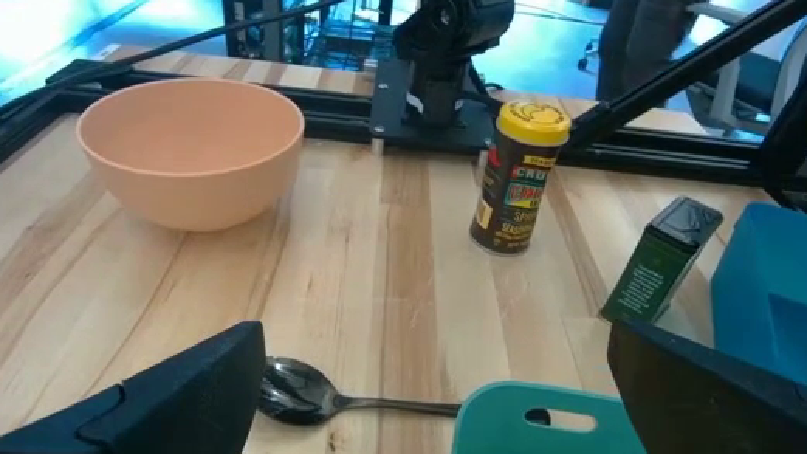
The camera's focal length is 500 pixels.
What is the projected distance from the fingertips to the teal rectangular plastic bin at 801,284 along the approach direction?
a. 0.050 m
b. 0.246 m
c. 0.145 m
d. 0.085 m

b

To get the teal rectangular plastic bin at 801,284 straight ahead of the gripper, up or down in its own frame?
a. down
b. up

a

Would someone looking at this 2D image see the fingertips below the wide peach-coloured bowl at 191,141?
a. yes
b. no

a

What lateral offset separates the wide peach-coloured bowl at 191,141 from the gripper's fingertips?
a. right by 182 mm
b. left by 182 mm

b

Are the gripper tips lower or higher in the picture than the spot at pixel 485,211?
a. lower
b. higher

a

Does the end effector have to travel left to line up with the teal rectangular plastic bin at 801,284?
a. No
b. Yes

a

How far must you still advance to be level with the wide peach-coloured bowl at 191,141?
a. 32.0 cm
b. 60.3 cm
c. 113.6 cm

a

